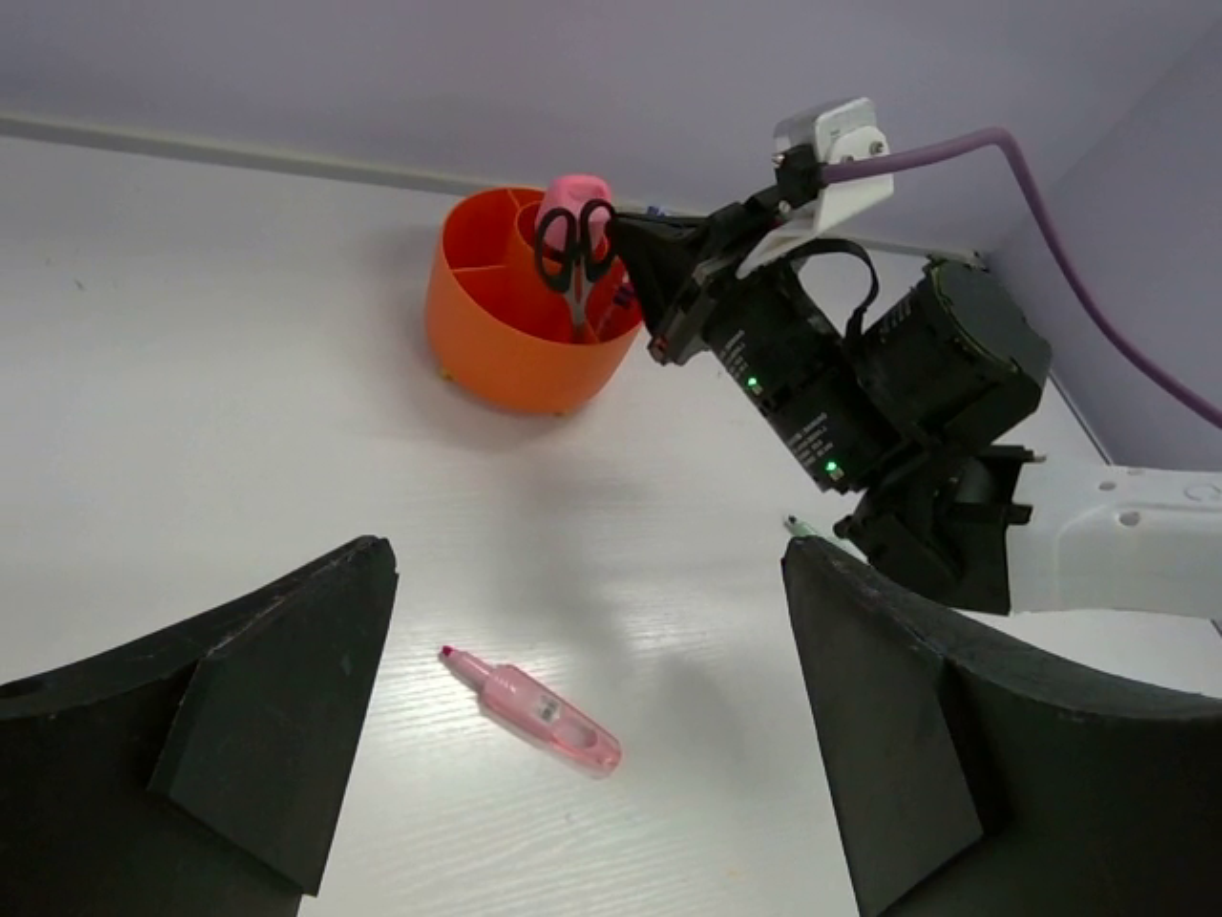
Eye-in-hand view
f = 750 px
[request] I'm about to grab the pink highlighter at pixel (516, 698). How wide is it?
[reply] approximately 2.7 cm
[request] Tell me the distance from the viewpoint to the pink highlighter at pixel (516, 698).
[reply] approximately 41.6 cm
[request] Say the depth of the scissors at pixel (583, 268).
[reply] approximately 45.8 cm
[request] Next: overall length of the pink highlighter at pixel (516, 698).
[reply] approximately 11.9 cm
